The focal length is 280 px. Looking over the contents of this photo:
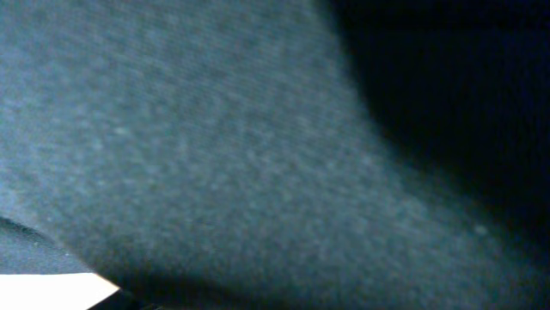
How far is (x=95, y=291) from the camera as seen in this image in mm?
320
